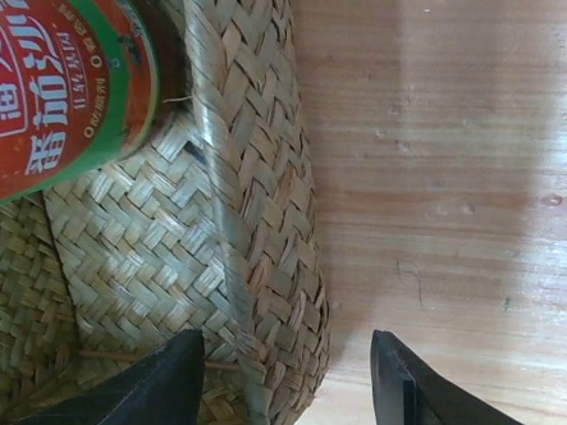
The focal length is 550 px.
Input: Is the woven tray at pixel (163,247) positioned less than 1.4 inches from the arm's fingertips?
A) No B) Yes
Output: A
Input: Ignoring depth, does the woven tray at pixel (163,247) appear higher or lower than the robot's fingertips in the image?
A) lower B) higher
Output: B
